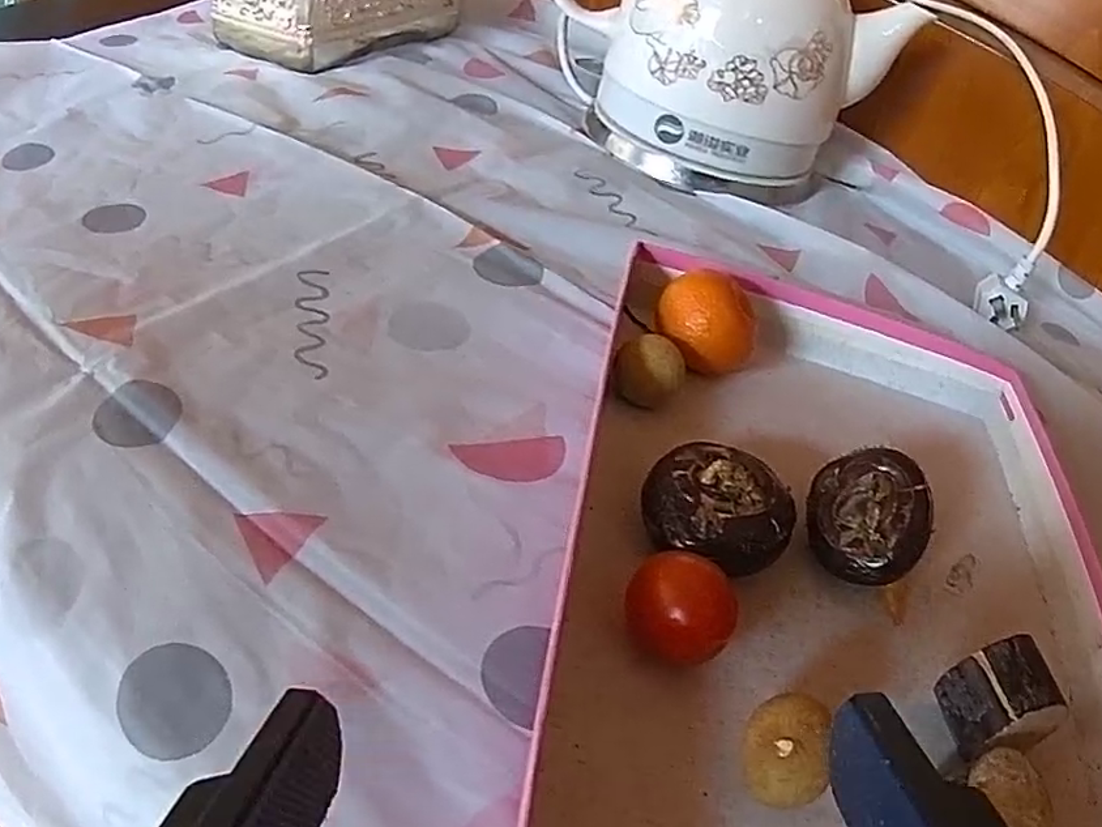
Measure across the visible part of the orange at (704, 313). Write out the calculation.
Actual size ≈ 4.0 cm
Edge pixels: (675, 279), (745, 362)
Apparent size = √((745 − 675)² + (362 − 279)²) = 109 px
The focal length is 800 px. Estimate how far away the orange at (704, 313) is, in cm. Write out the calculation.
Depth = focal length × actual size / apparent size = 800 × 4.0 / 109 = 29.4 cm
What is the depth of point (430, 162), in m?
0.393
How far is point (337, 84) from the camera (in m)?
0.451
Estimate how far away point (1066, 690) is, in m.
0.236
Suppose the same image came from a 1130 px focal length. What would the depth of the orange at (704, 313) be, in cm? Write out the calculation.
Depth = focal length × actual size / apparent size = 1130 × 4.0 / 109 = 41.5 cm
